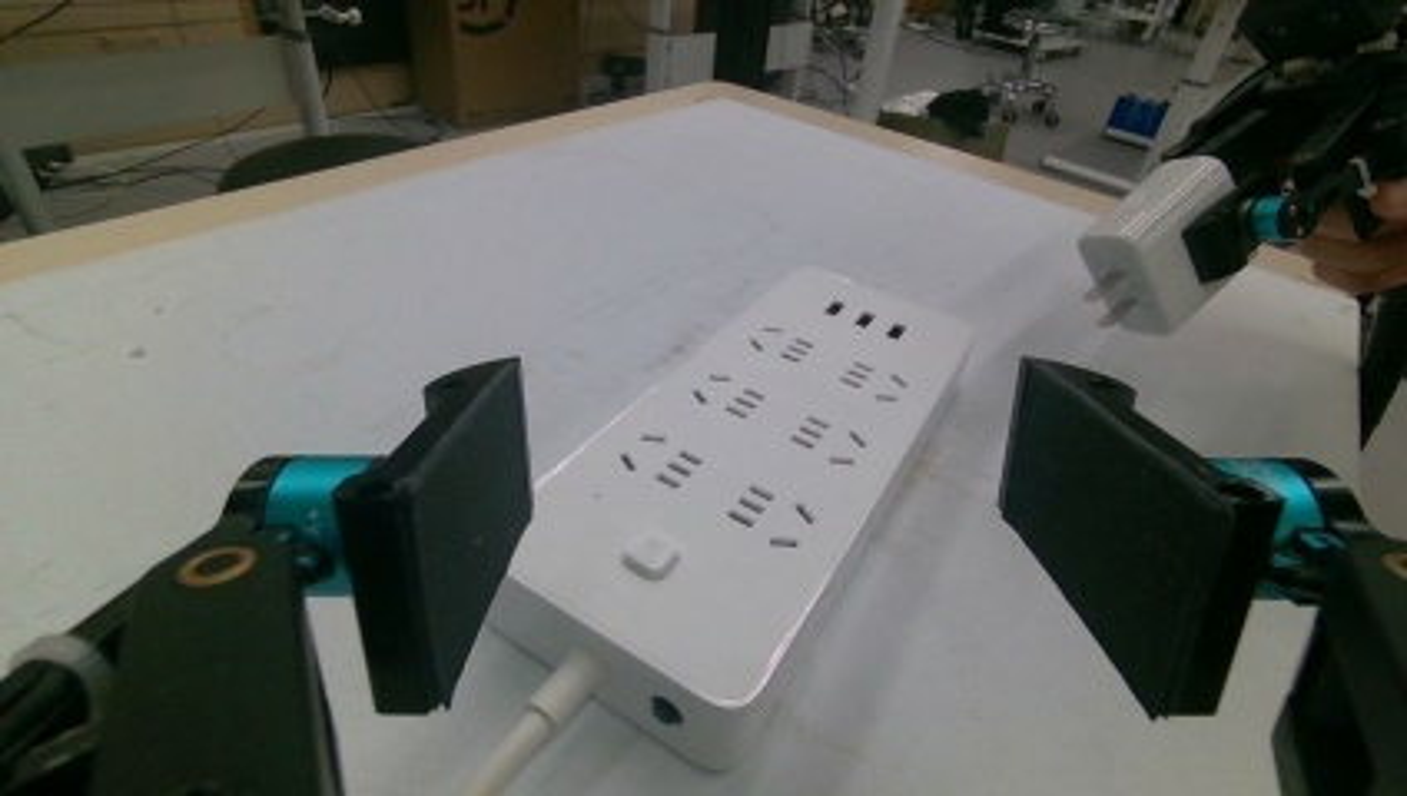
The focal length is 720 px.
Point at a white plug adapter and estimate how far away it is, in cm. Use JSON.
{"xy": [1149, 290], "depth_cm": 25.9}
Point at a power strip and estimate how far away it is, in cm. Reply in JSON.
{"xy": [711, 512], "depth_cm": 21.0}
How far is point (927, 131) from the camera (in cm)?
227.8
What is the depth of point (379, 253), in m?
0.374
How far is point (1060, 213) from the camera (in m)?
0.518
